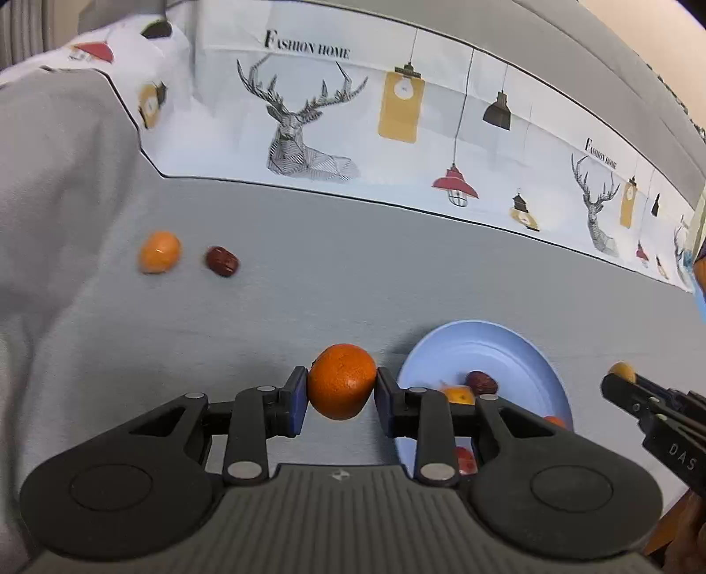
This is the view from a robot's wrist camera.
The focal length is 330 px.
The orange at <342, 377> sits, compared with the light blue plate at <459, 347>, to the left in the photo.
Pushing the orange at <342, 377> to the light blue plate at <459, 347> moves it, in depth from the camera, farther
